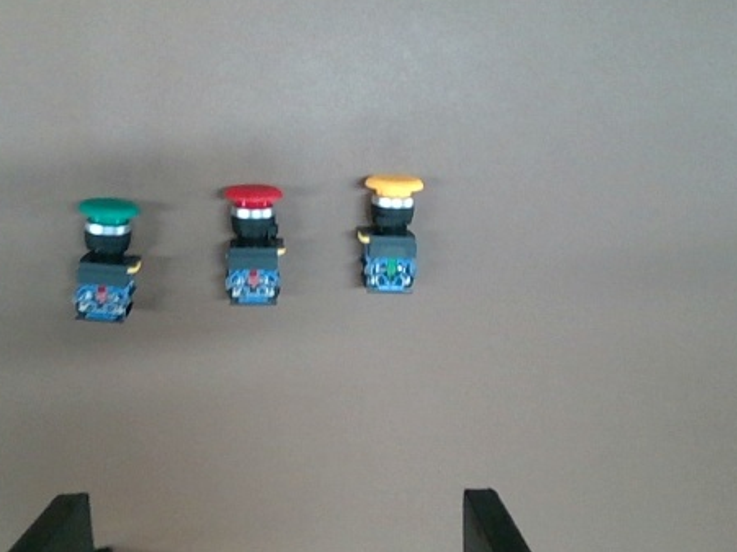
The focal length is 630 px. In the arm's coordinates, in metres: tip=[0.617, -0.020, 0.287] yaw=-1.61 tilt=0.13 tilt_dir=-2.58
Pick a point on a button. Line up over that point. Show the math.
Button: pixel (107, 258)
Where the gripper would land: (270, 275)
Gap right in the picture ≈ -0.107 m
Gap up in the picture ≈ 0.013 m
Picture right, in the arm's axes = (cos(yaw), sin(yaw)) = (cos(-1.61), sin(-1.61)) = (-0.039, -0.999)
Picture up, in the arm's axes = (-sin(yaw), cos(yaw)) = (0.999, -0.039)
Move = gap right × picture right + gap up × picture up = -0.107 × (-0.039, -0.999) + 0.013 × (0.999, -0.039) = (0.017, 0.106) m
Target = tip + move = (0.617, -0.020) + (0.017, 0.106) = (0.634, 0.086) m
Length of the move = √(0.017² + 0.106²) = 0.107 m
Lined up before the move (within 0.02 m)? 0.107 ≥ 0.02, so no
